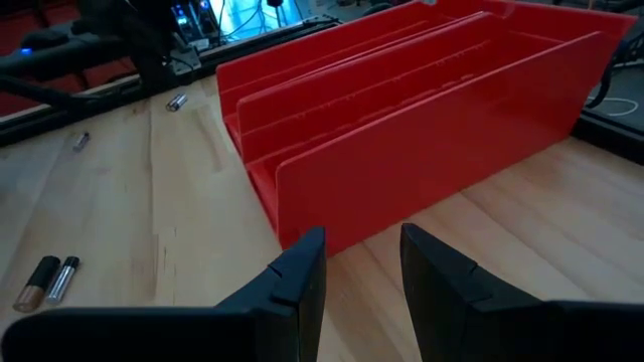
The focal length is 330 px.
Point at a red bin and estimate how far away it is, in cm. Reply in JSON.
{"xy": [404, 131], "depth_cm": 20.1}
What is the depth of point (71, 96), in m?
0.562
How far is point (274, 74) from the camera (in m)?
0.345
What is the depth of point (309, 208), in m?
0.201
